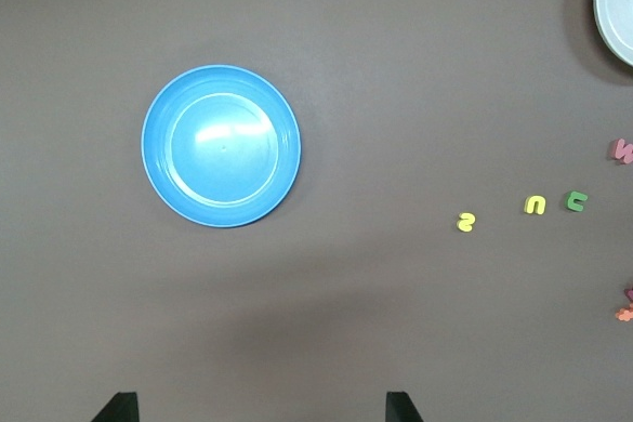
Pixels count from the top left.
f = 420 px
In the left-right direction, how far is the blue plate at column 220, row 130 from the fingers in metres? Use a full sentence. The lateral shift required before the jaws line up with the blue plate at column 220, row 130 is 0.079 meters to the left.
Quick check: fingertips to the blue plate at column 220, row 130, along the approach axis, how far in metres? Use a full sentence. Counting only the direction the gripper points, the blue plate at column 220, row 130 is ahead of the jaw tips by 0.381 meters.
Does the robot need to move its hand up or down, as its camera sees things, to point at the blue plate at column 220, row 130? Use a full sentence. Pointing the TCP at the blue plate at column 220, row 130 means moving it in the image up.
